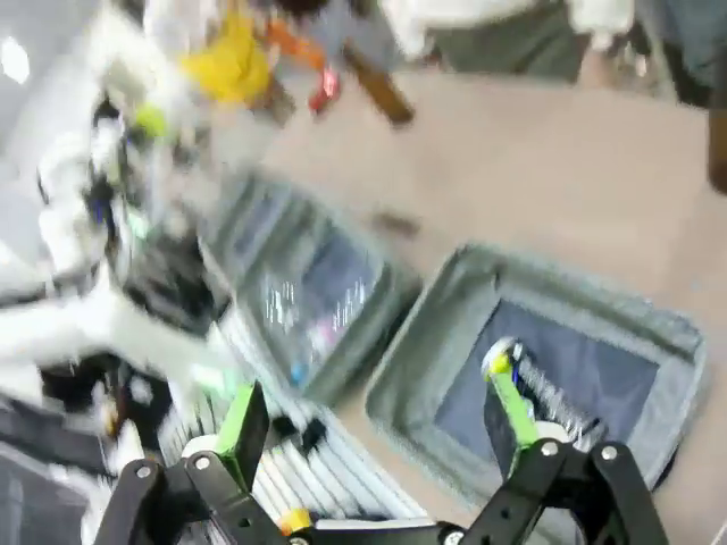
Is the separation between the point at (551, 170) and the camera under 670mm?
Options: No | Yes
Yes
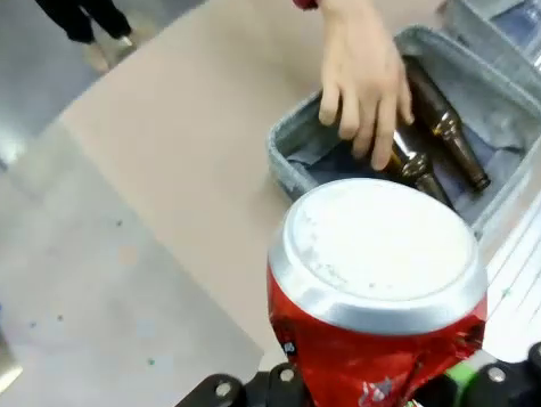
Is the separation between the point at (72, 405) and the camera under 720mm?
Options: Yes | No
No
